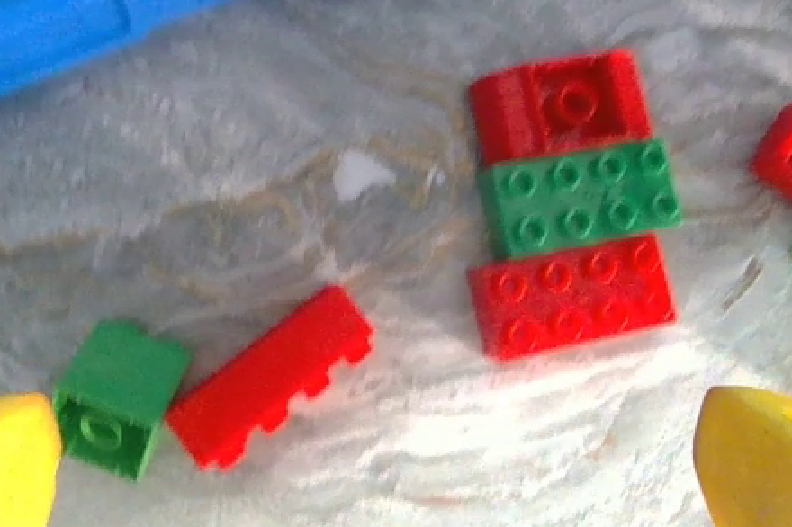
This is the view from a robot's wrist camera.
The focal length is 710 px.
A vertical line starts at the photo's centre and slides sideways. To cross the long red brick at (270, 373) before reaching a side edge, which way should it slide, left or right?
Left
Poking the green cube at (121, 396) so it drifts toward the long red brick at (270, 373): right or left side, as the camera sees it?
Left
